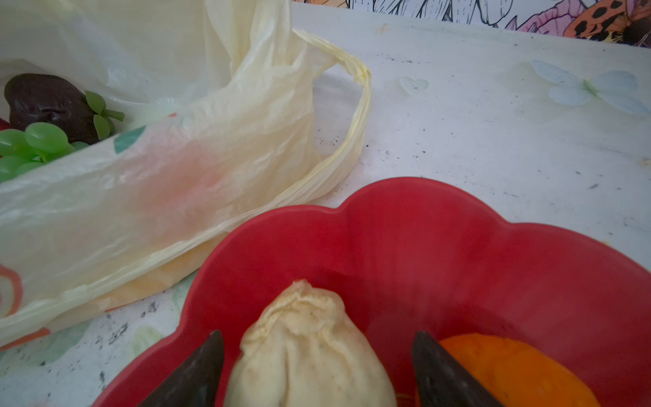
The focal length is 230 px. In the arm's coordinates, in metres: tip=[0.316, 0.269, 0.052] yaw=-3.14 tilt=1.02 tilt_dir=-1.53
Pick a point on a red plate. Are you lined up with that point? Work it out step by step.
Red plate: pixel (423, 260)
Going straight down, the gripper lands at: (316, 346)
Error right in the picture: about 0.063 m
Error up in the picture: about 0.044 m
Picture right, in the arm's axes = (cos(yaw), sin(yaw)) = (cos(-3.14), sin(-3.14)) = (-1.000, -0.002)
Picture up, in the arm's axes = (-sin(yaw), cos(yaw)) = (0.002, -1.000)
Move = error right * picture right + error up * picture up = 0.063 * (-1.000, -0.002) + 0.044 * (0.002, -1.000) = (-0.063, -0.044) m
Goal = tip + move = (0.316, 0.269) + (-0.063, -0.044) = (0.253, 0.225) m
Distance to move = sqrt((-0.063)^2 + (-0.044)^2) = 0.077 m
Lined up (within 0.02 m)? 0.077 >= 0.02, so no
